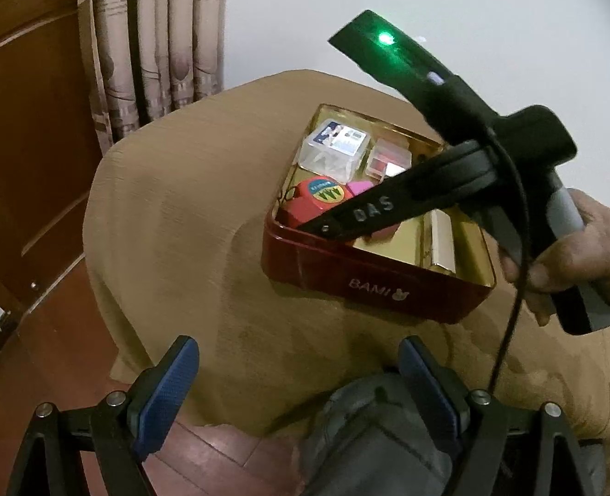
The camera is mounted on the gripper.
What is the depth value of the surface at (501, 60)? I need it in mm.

410

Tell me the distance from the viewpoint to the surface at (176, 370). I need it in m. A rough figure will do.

0.08

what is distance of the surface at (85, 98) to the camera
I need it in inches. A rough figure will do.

21

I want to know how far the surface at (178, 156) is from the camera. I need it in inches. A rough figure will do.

11

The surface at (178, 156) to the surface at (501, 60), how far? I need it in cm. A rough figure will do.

67

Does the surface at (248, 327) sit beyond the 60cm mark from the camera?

Nope

